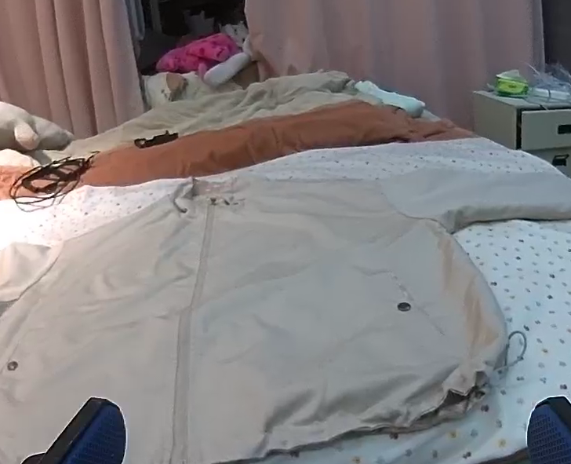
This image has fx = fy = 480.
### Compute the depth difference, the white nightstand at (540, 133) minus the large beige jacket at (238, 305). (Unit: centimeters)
106.6

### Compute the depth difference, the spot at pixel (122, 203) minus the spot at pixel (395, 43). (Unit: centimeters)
-82.7

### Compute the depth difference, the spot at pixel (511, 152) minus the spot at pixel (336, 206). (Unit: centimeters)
15.5

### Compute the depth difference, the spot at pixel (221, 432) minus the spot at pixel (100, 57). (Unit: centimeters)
-145.3

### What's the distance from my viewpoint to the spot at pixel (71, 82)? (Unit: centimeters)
186.2

